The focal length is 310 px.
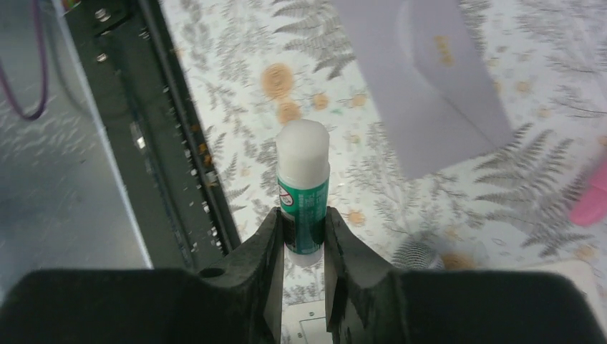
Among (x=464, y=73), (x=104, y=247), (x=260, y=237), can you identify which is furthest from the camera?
(x=104, y=247)

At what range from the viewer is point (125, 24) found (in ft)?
1.333

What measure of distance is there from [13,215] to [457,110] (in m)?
0.688

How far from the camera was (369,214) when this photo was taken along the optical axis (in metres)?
0.351

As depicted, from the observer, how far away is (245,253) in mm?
87

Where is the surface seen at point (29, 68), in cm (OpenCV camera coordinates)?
(-41.7, -16.1, 46.2)

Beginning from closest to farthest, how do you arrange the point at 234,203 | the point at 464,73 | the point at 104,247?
the point at 464,73
the point at 234,203
the point at 104,247

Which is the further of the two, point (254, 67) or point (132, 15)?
point (132, 15)

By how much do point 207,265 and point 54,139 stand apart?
0.308m

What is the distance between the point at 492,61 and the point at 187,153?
0.364 metres

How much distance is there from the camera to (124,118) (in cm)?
42.3

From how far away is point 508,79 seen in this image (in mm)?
298

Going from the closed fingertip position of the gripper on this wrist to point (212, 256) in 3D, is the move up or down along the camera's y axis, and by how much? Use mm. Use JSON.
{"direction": "down", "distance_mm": 91}

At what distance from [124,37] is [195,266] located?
322 millimetres

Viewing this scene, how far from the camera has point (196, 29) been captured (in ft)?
1.252

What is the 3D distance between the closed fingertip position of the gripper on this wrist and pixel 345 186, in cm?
21.1

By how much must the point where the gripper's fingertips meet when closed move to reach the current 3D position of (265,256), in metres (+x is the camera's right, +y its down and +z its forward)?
(-0.011, 0.004, -0.063)

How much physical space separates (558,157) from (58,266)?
69.8 centimetres

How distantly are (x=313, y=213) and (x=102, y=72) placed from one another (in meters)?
0.446

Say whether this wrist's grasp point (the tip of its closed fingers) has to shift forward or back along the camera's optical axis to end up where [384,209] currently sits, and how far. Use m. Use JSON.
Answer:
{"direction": "forward", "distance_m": 0.197}

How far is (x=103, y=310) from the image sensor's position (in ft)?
0.101

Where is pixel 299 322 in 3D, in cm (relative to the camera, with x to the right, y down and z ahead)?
(-0.2, 4.3, 9.1)

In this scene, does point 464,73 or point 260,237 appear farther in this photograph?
point 464,73

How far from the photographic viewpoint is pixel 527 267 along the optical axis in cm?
31.4

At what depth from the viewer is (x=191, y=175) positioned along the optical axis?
1.341 feet

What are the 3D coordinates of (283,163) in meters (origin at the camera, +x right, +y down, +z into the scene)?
(-0.008, -0.004, 0.103)

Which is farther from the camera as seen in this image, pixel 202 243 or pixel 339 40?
pixel 202 243
